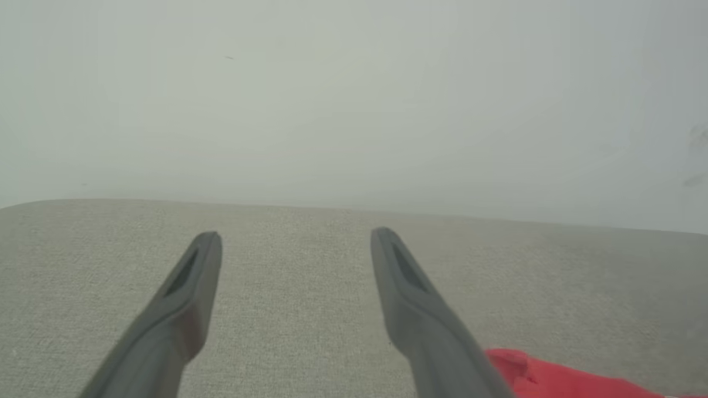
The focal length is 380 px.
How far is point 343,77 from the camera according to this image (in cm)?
60.6

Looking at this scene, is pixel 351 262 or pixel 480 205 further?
pixel 480 205

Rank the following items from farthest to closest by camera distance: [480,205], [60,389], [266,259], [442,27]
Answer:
[480,205] → [442,27] → [266,259] → [60,389]

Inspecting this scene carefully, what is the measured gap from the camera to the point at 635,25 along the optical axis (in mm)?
622

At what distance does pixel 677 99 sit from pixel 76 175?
106.4 cm

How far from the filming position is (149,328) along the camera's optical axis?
6.6cm

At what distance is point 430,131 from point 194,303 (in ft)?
2.04

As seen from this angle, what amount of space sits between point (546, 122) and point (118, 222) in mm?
674

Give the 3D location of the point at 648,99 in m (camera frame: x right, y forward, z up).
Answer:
(0.494, 0.677, 0.169)

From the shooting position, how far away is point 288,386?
254 millimetres

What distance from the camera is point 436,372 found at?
6.8 centimetres

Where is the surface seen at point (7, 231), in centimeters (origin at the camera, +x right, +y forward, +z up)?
(-39.4, 38.3, -3.6)

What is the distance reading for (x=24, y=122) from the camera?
58.8cm

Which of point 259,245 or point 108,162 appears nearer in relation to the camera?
point 259,245

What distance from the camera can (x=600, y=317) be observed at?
1.175ft

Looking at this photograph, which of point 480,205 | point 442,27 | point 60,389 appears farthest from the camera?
point 480,205

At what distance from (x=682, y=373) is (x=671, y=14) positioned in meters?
0.57

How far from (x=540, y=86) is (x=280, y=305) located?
1.846 feet

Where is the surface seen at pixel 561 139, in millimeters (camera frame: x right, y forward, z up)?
(360, 695, 104)

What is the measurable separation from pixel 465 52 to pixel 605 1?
8.56 inches

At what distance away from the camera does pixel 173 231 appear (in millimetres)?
409

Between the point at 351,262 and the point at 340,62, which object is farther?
the point at 340,62

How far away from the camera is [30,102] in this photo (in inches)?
22.62
